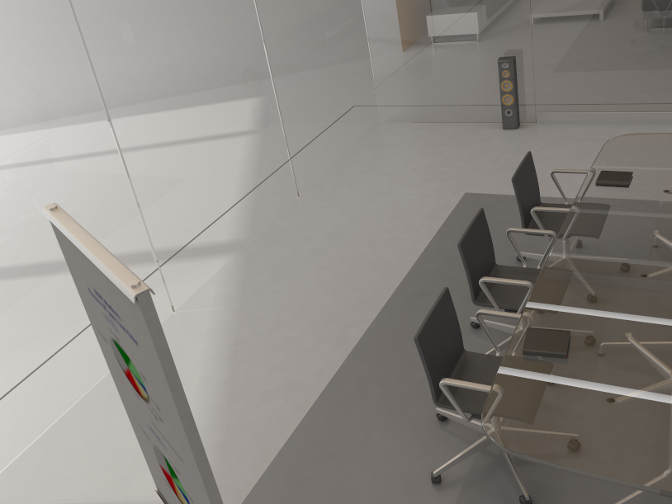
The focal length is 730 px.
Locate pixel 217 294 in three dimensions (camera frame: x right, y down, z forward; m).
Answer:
(-0.89, 0.32, 5.50)

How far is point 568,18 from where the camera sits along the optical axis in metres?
6.64

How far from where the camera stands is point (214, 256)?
574cm

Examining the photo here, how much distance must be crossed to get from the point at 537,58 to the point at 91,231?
14.8 ft

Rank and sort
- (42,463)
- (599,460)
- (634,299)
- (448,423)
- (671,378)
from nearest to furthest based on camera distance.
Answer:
(599,460), (671,378), (634,299), (448,423), (42,463)

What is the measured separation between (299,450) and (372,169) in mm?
3639

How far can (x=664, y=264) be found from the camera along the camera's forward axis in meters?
3.58

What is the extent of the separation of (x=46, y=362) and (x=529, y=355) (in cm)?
287

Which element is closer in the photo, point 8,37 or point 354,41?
point 8,37

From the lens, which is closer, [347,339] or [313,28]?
[347,339]

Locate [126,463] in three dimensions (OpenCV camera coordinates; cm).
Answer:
(-117, 118, 409)

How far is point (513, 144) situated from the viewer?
6940mm

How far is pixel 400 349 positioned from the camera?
4.54 metres

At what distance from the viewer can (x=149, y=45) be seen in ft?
16.0

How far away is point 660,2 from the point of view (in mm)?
6238

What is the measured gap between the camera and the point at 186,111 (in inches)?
208

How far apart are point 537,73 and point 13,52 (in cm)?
485

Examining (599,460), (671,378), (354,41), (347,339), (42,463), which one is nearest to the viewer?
(599,460)

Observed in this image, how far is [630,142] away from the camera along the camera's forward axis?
483cm

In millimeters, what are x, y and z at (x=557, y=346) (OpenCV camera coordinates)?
(938, 401, 3142)

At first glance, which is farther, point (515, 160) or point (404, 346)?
point (515, 160)

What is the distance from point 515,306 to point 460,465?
90 centimetres

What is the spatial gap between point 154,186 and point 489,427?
3.11 metres
